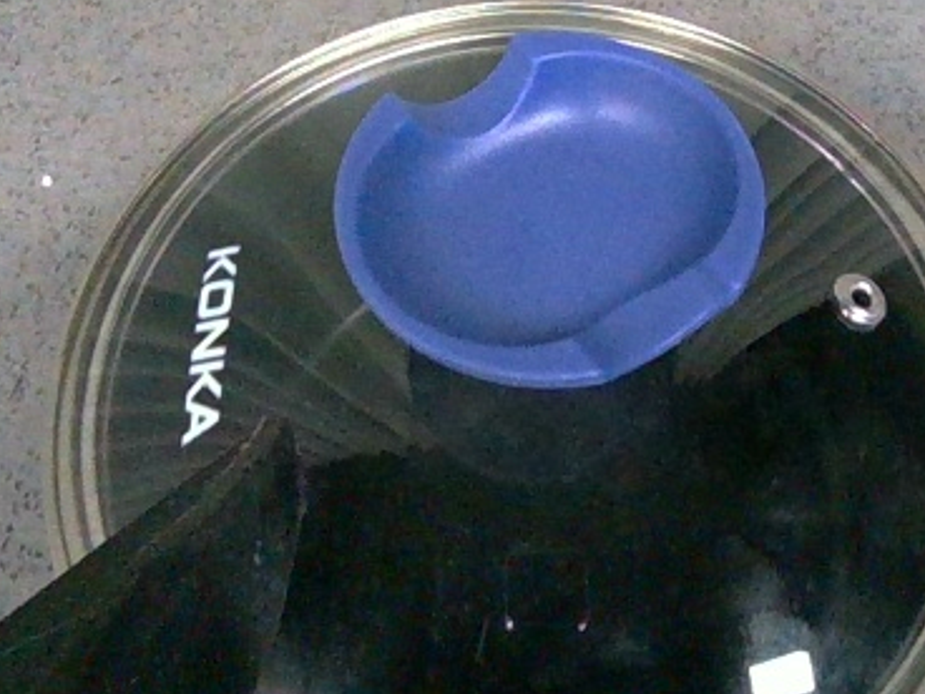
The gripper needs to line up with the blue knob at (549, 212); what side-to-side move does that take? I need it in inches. Approximately 0.6 inches left.
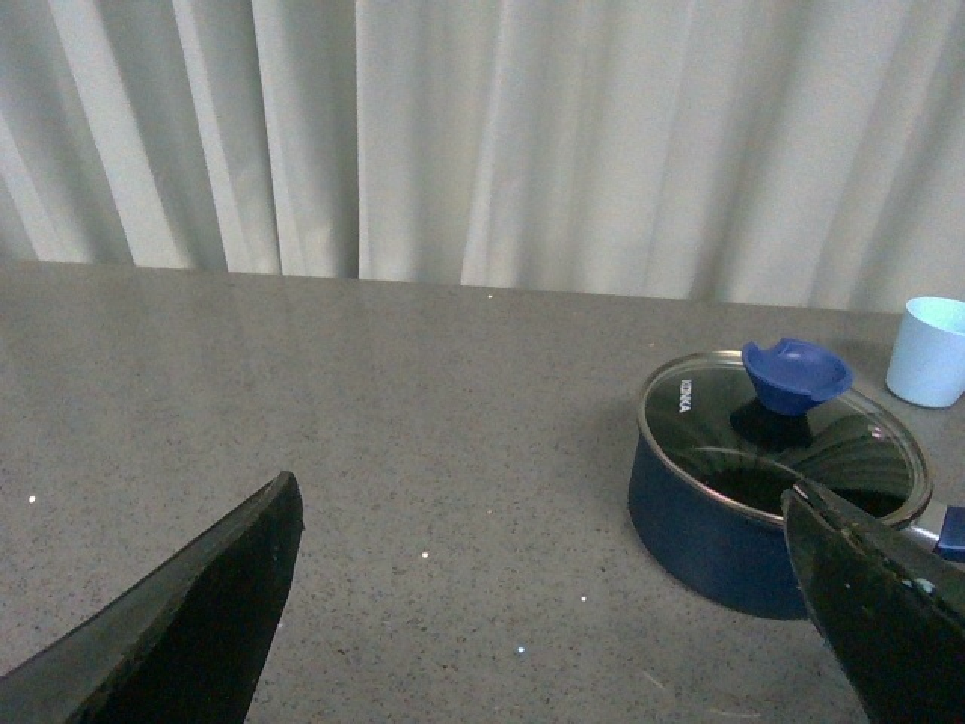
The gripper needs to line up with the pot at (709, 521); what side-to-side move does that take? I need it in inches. Approximately 4.6 inches right.
